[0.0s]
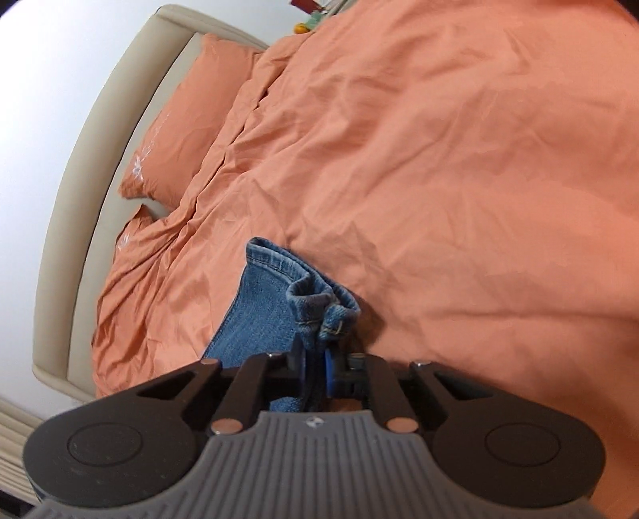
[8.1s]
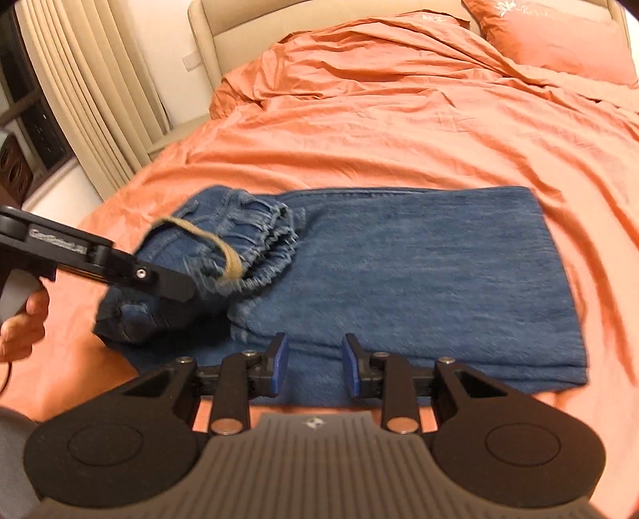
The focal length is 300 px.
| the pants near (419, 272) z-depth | 24.8 centimeters |
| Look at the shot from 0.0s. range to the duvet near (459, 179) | 12.5 centimeters |
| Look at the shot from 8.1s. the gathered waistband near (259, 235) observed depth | 27.4 centimeters |
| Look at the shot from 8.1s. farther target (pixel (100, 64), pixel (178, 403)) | Pixel (100, 64) |
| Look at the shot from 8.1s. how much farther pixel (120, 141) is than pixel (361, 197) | 78.5 centimeters |
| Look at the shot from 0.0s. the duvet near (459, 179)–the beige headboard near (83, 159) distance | 131.9 centimeters |
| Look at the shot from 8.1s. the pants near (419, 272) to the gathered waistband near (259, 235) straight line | 14.9 centimeters |
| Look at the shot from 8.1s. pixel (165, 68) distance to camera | 124.4 centimeters |
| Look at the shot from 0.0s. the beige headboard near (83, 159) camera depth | 86.8 centimeters |
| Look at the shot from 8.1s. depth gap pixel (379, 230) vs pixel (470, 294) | 8.2 centimeters |
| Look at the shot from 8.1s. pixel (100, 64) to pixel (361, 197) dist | 155.2 centimeters |
